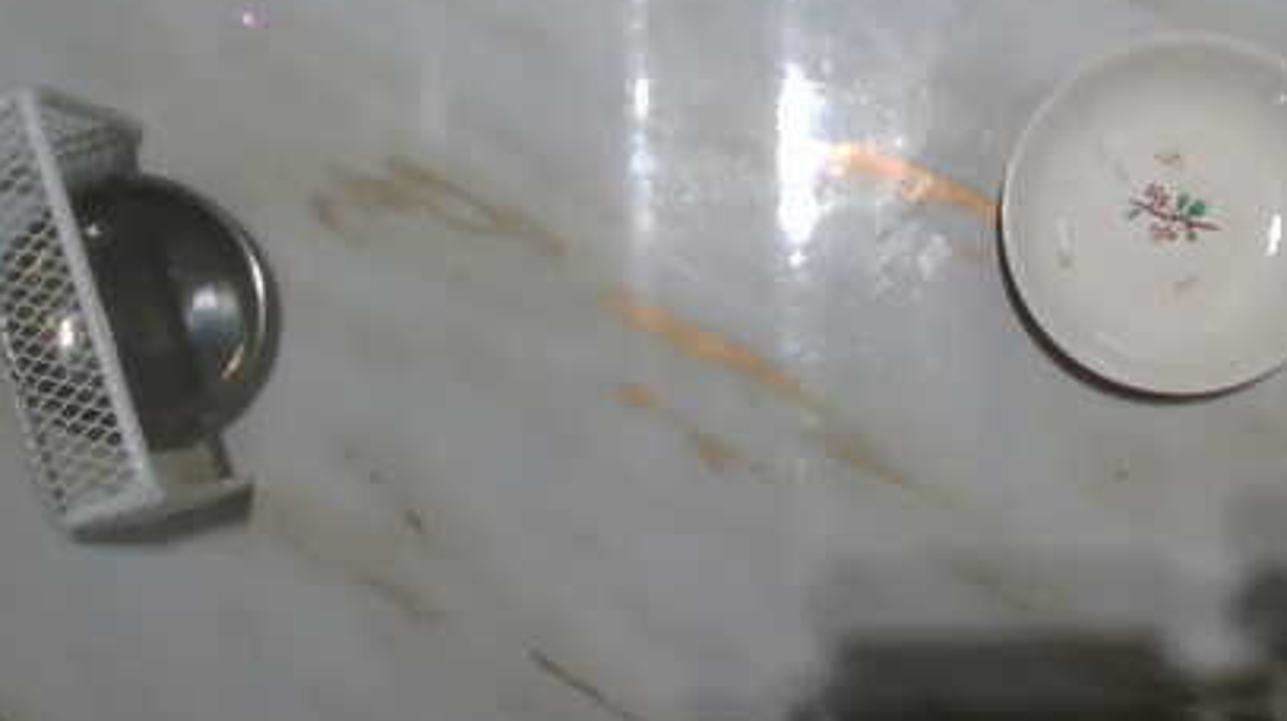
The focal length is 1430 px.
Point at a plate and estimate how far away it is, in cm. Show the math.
Location: (1184, 184)
Opposite edges: (1182, 36), (1182, 393)
Span in pixels = 393 − 36 = 357 px
Real span ≈ 10.2 cm
Depth = focal length × real span / span in pixels = 1430 × 10.2 / 357 = 40.9 cm
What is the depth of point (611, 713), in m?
0.429
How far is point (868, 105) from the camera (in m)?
0.425
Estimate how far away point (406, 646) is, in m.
0.428
